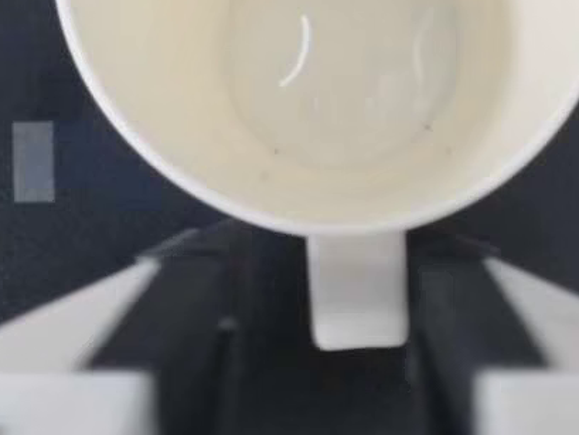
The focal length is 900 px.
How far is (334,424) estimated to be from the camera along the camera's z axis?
8.44 inches

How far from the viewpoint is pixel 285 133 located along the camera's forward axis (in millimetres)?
209

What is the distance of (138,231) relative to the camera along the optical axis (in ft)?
0.71

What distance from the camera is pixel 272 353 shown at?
8.45 inches

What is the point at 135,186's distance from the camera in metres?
0.22

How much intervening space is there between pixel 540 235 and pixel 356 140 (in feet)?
0.16

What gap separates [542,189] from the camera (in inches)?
8.29

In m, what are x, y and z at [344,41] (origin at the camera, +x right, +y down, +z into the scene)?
(0.013, -0.040, 0.208)

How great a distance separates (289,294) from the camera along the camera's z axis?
8.39 inches

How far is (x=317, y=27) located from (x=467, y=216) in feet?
0.18

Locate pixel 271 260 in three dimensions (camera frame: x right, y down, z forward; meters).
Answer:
(-0.004, 0.010, 0.212)

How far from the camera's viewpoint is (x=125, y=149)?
21.6 centimetres

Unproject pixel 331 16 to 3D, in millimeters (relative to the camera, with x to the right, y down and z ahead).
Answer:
(10, -46, 208)

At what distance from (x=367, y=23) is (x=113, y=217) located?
2.94 inches

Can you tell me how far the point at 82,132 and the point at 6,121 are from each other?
0.061 feet

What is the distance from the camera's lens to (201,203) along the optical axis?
215mm

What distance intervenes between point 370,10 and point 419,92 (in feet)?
0.07
